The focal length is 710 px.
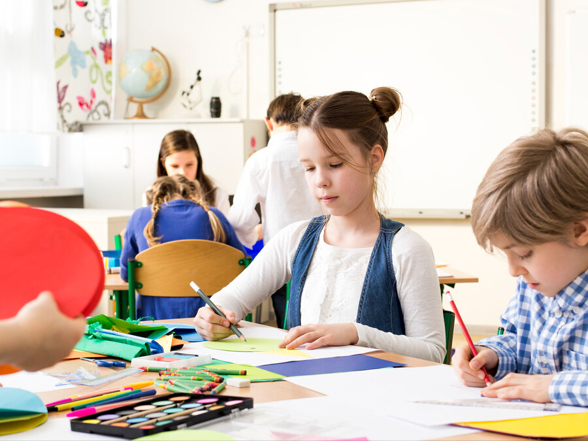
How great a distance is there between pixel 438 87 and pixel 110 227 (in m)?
2.31

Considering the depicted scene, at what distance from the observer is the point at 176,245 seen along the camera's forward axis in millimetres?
2496

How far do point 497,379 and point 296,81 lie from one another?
4.03m

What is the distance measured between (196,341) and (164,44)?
173 inches

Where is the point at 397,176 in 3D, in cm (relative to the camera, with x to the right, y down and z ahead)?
(70, -30, 483)

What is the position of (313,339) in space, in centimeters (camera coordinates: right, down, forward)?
(4, 23, 136)

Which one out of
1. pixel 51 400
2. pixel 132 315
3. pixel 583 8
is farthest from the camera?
pixel 583 8

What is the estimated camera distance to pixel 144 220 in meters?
2.83

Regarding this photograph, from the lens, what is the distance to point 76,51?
5.19 metres

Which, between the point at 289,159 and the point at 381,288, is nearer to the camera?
the point at 381,288

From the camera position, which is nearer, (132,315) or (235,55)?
(132,315)

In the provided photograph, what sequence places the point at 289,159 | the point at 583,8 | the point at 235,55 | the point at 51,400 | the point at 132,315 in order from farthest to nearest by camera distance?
the point at 235,55, the point at 583,8, the point at 289,159, the point at 132,315, the point at 51,400

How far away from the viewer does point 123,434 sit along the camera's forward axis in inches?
33.3

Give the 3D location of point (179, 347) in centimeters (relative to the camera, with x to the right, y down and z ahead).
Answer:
(-22, 24, 138)

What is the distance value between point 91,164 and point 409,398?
4640 millimetres

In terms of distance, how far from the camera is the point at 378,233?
1.63 meters

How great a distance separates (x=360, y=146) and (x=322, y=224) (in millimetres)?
216

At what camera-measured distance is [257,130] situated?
16.8ft

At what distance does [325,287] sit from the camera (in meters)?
1.61

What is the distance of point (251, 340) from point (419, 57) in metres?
3.66

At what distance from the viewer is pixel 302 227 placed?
174 cm

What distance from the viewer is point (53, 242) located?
691mm

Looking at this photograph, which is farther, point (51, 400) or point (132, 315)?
point (132, 315)
